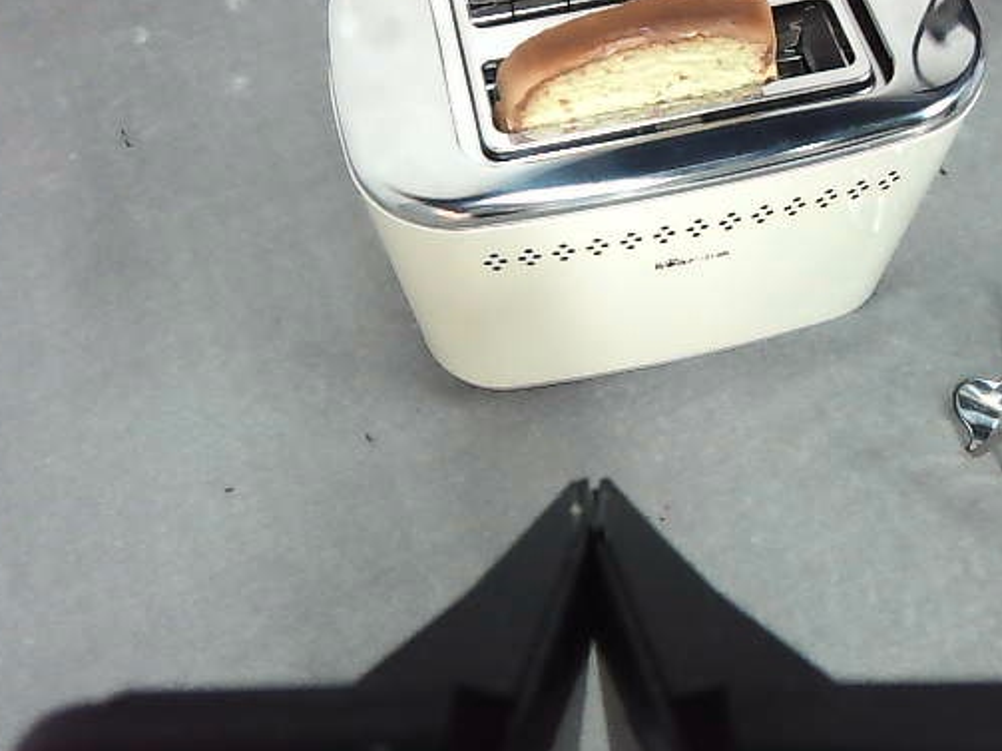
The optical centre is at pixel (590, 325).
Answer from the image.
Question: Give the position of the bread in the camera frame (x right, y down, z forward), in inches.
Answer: (0.9, -3.7, 12.5)

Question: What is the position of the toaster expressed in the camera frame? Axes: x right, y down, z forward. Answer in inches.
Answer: (0.2, -1.2, 13.5)

